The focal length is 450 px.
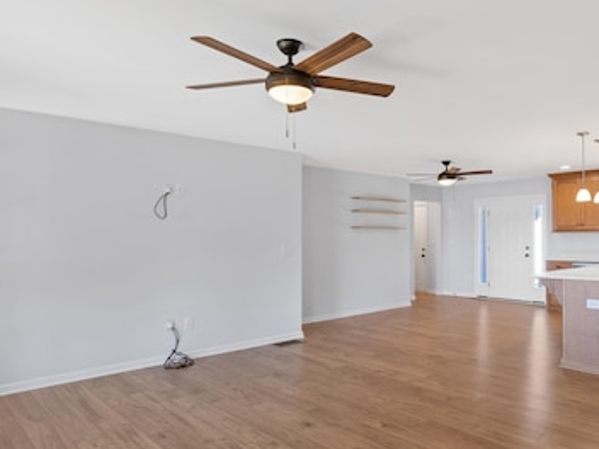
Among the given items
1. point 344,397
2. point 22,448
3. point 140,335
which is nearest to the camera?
point 22,448

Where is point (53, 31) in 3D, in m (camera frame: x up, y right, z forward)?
(1.02, -1.28, 2.70)

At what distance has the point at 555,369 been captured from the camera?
3980 millimetres

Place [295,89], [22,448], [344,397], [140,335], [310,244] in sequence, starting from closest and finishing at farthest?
[295,89]
[22,448]
[344,397]
[140,335]
[310,244]

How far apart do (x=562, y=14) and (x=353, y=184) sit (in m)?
5.43

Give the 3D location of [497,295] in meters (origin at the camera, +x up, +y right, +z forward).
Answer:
(-1.43, 4.03, 8.49)

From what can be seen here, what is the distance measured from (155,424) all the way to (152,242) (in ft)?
6.82

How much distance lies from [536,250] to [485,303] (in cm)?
140

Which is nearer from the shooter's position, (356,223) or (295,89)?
(295,89)

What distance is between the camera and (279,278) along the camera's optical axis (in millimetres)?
5834

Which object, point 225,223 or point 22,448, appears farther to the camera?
point 225,223

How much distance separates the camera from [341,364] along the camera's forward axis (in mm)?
4570

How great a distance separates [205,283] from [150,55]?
285cm

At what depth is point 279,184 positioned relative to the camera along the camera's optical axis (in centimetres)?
586

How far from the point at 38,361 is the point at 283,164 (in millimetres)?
3297

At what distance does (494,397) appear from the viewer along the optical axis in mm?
3384

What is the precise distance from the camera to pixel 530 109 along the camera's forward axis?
12.1ft

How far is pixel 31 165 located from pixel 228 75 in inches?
87.9

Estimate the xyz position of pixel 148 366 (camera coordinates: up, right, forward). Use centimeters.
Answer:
(-147, -150, 483)

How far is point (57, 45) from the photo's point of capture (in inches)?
114

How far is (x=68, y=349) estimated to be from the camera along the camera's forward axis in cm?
446

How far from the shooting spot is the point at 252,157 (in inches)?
222

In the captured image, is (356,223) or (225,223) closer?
(225,223)
